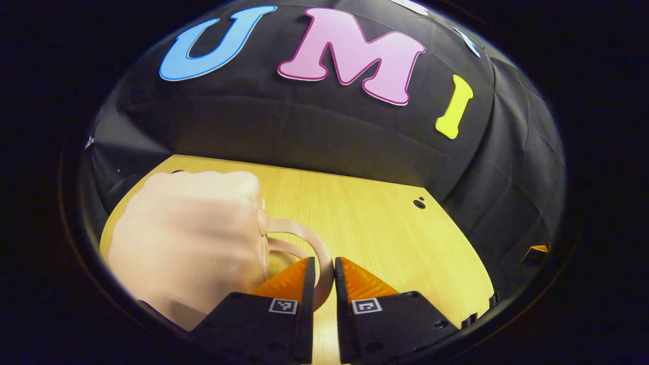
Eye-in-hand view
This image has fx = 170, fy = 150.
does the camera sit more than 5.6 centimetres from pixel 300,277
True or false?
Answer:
True.
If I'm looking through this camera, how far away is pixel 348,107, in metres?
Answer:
0.385 metres.
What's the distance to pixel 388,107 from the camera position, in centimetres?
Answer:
38.7 centimetres.
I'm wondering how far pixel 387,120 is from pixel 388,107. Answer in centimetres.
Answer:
4.5 centimetres.
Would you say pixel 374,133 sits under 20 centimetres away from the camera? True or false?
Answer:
False.
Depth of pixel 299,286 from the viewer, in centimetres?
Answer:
8.6 centimetres.
